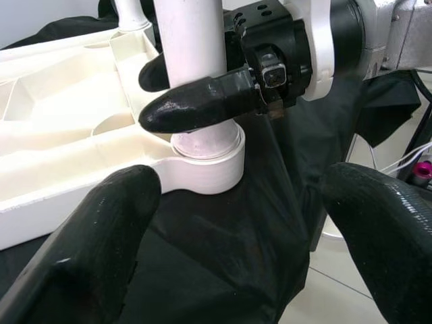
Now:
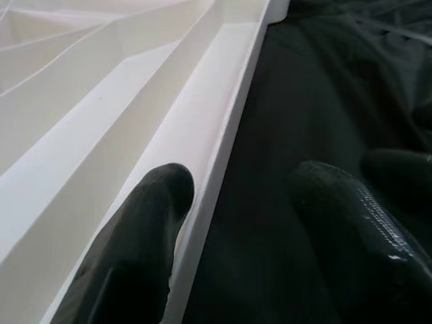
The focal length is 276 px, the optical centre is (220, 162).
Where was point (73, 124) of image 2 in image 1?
out of view
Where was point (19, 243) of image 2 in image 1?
out of view
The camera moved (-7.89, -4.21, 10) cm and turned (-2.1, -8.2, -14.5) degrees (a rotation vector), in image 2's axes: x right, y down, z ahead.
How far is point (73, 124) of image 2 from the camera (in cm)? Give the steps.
In image 1: out of view, so can't triangulate
Estimated depth ≈ 15.9 cm
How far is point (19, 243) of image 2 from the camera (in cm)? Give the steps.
In image 1: out of view, so can't triangulate
Estimated depth ≈ 8.9 cm
